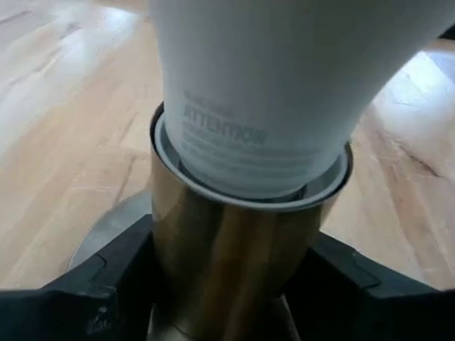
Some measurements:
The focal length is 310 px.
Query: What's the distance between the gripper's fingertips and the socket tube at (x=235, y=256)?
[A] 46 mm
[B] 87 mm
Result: A
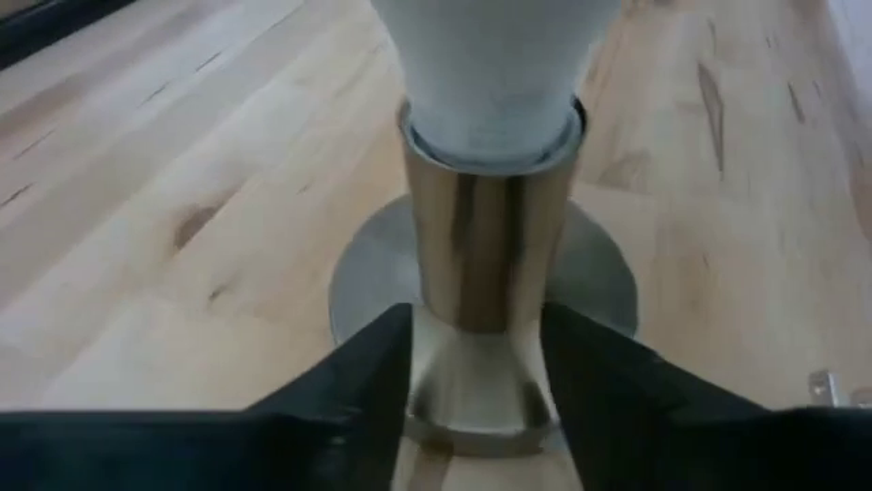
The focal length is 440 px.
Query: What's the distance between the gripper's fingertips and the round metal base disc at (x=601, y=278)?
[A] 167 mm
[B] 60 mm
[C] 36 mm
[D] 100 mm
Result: B
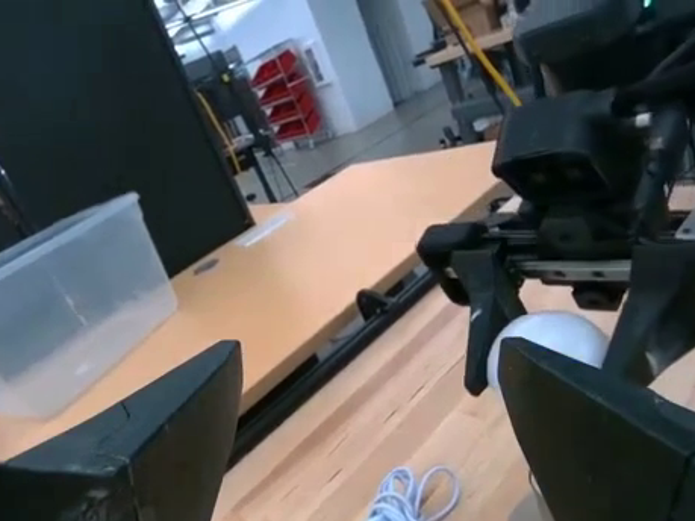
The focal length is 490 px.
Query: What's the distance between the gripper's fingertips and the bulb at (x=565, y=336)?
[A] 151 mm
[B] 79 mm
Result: A
